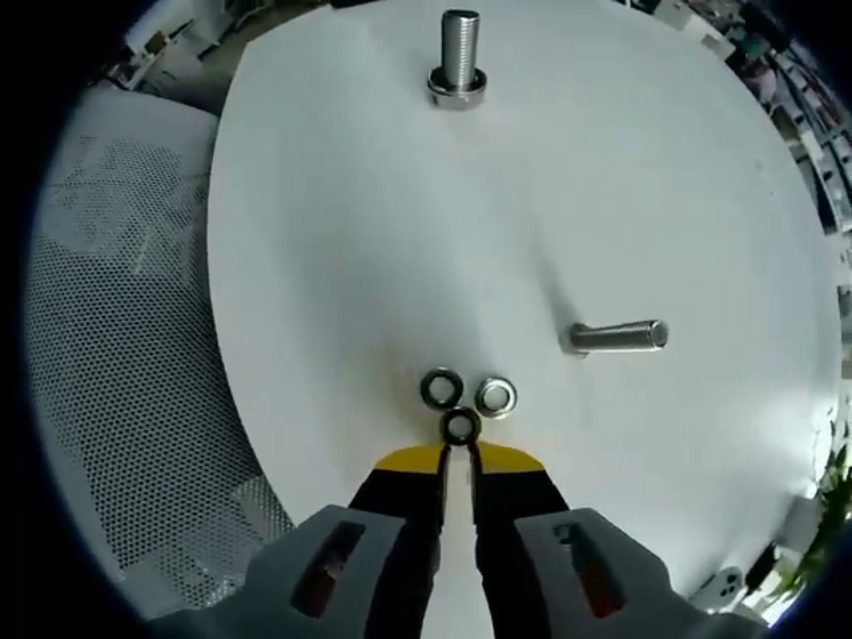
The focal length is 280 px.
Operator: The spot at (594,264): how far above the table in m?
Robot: 0.000m
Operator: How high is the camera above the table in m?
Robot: 0.124m
